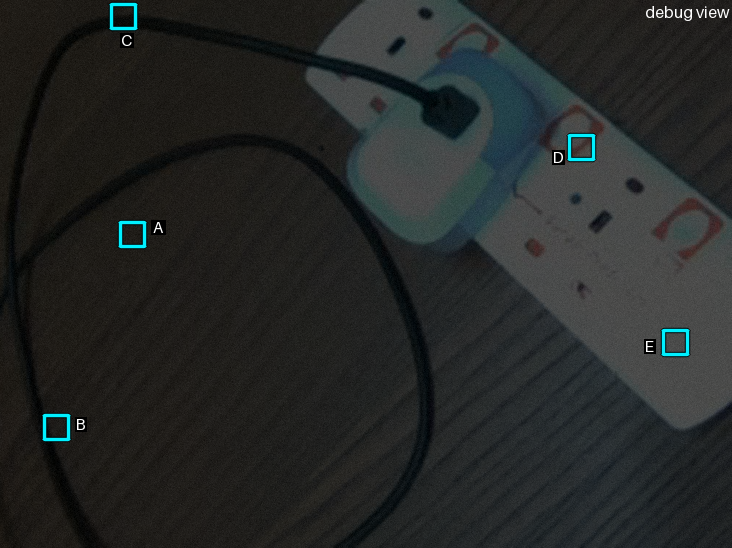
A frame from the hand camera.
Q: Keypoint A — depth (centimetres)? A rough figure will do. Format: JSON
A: {"estimate_cm": 45}
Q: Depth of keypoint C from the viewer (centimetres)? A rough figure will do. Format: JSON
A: {"estimate_cm": 47}
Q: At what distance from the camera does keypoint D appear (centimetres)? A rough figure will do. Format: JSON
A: {"estimate_cm": 35}
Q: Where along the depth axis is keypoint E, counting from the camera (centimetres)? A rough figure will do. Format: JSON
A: {"estimate_cm": 32}
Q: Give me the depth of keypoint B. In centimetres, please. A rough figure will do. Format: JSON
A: {"estimate_cm": 45}
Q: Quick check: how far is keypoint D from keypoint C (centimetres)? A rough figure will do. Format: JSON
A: {"estimate_cm": 25}
